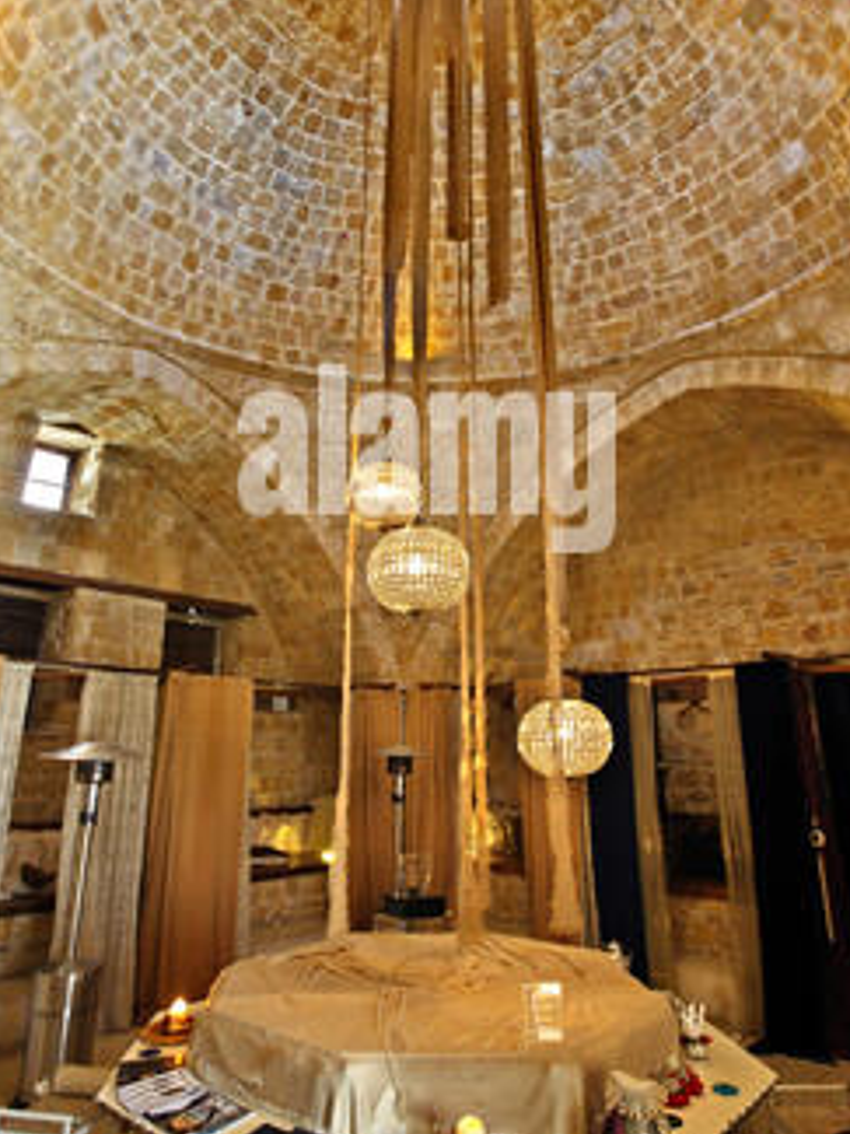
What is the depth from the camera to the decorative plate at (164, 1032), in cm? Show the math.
Edge pixels: (141, 1030), (192, 1030)
Actual span across the view ≈ 25.7 cm
Span in the image = 192 - 141 = 51 px
Focal length ≈ 800 px
Distance = focal length * actual span / span in the image = 800 * 25.7 / 51 = 403.1 cm
